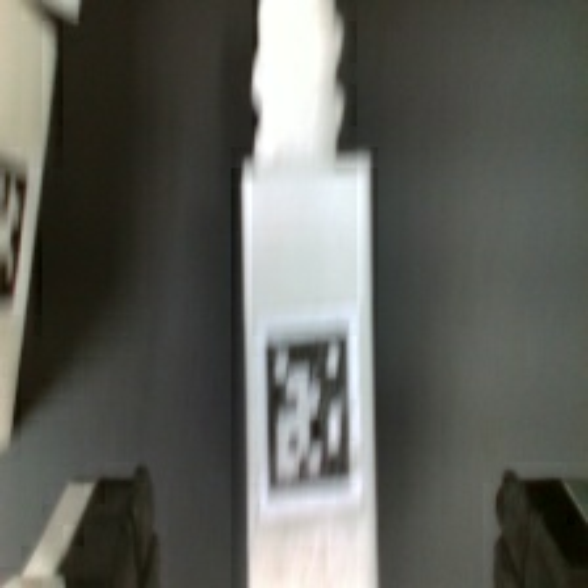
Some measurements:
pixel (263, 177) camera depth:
94 mm
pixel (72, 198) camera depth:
118 mm
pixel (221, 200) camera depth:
123 mm
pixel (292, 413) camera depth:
95 mm
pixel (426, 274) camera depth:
131 mm
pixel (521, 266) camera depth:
135 mm
